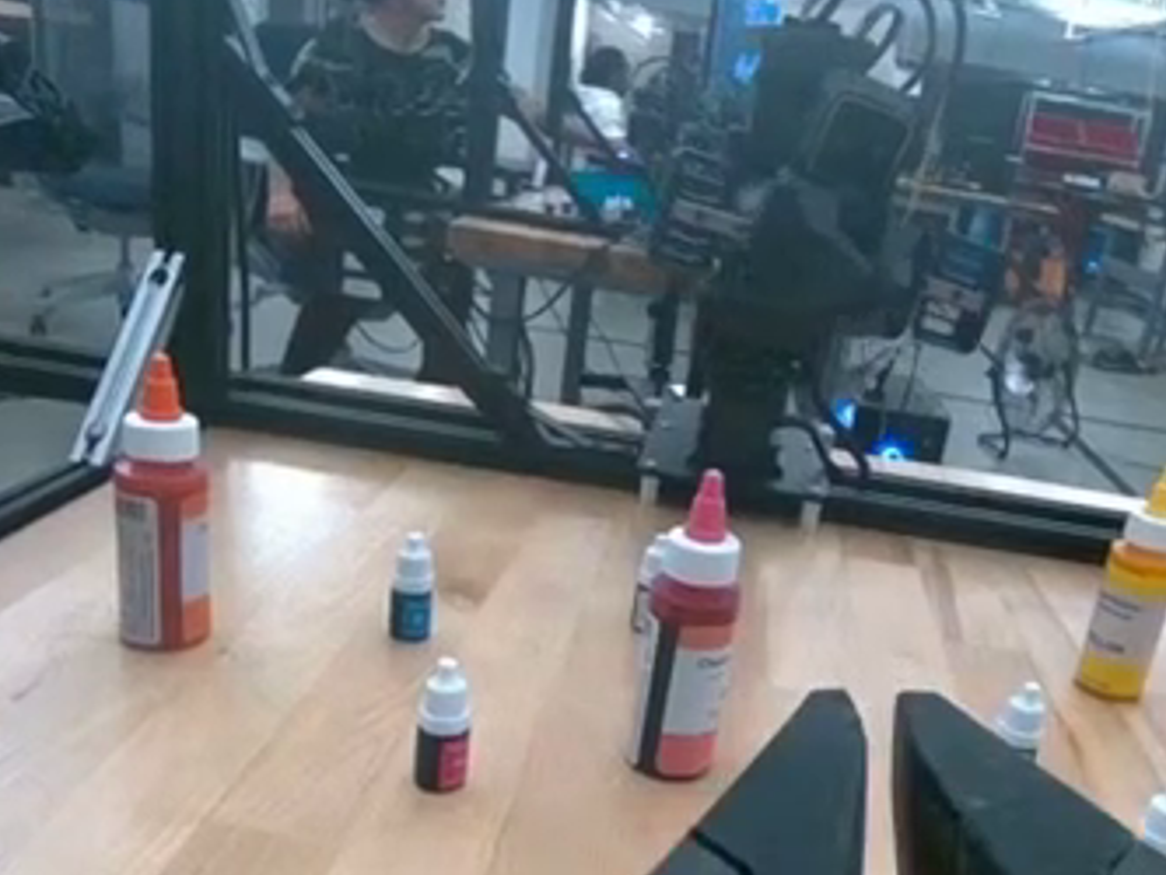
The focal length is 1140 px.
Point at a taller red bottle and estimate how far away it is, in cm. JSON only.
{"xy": [695, 593], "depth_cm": 41.9}
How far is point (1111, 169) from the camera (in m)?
4.478
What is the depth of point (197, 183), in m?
0.703
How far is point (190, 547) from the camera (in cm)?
47.0
